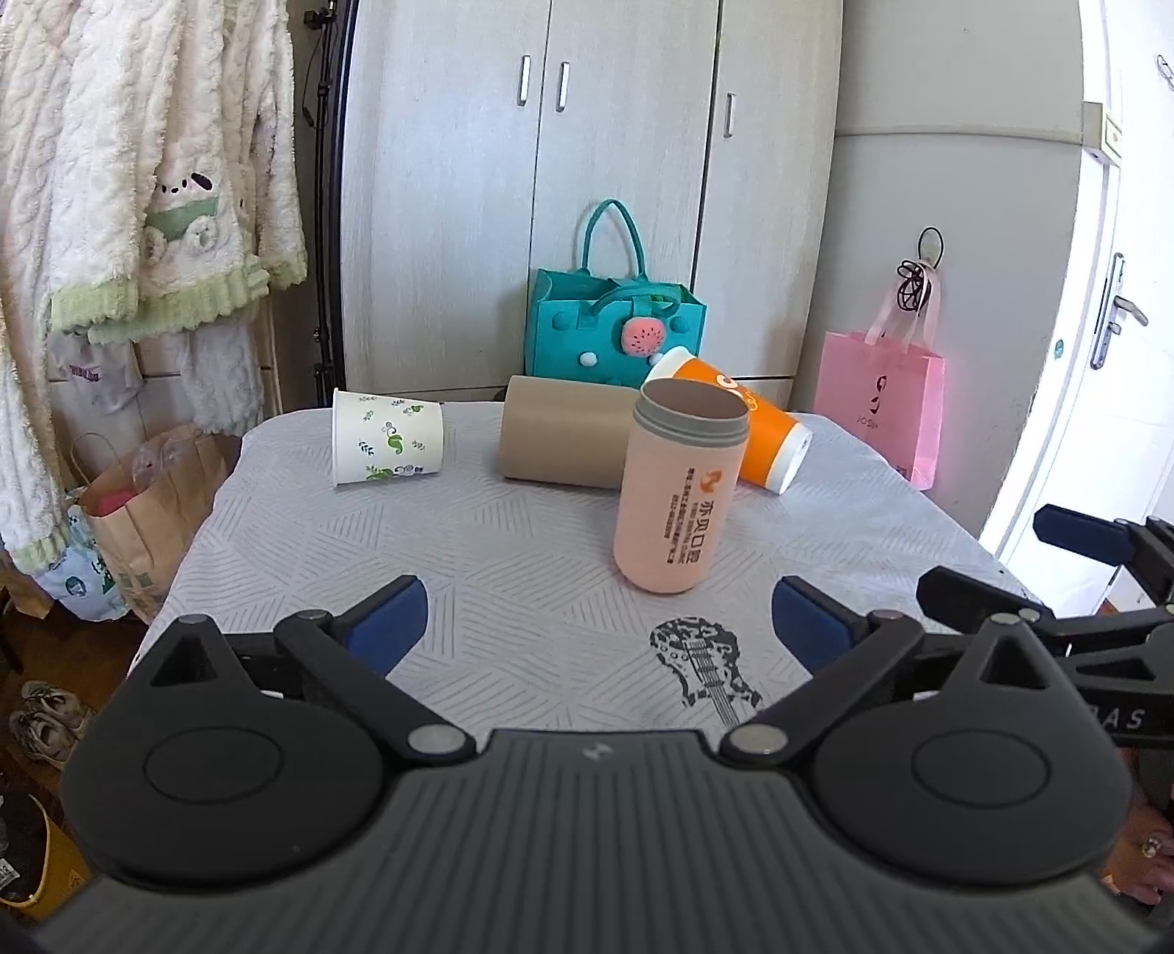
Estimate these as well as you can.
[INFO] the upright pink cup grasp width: 6 centimetres
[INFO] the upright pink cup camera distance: 27 centimetres
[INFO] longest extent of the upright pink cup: 12 centimetres
